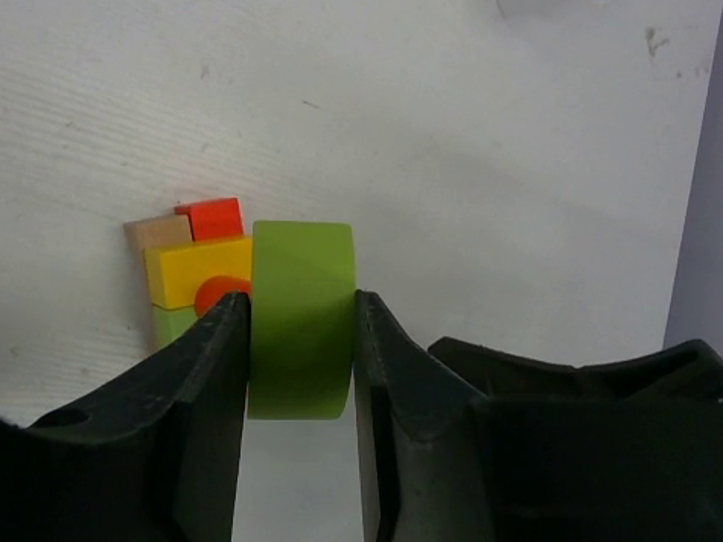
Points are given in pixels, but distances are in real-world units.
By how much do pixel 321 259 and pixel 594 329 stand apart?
410 millimetres

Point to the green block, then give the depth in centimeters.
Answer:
(300,326), 13.7 centimeters

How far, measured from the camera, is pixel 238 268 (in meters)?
0.263

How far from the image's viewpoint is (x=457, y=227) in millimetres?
400

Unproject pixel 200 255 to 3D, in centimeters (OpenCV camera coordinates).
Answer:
(-7.0, -0.7, 25.2)

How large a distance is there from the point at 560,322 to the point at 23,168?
38.4 centimetres

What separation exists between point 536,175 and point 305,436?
246 mm

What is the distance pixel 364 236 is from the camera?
35.9 cm

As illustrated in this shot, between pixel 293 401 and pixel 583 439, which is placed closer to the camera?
pixel 583 439

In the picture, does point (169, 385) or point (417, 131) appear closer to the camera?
point (169, 385)

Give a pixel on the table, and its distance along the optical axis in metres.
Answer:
[61, 51], 0.254 metres

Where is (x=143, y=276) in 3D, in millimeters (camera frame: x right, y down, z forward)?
(-107, 3, 286)

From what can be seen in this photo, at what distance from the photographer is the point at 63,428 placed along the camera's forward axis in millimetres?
66

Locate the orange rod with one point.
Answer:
[222,293]

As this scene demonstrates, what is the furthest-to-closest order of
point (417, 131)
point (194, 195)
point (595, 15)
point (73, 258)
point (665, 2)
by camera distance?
1. point (665, 2)
2. point (595, 15)
3. point (417, 131)
4. point (194, 195)
5. point (73, 258)

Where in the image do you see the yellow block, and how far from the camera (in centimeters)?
(184, 267), 24.9 centimeters

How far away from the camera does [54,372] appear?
0.272 m

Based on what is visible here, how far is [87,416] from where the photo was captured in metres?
0.072

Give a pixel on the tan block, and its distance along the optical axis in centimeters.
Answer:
(154, 235), 26.6 centimeters

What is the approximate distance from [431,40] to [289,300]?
11.30 inches

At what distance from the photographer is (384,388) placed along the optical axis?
87 mm

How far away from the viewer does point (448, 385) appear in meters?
0.089
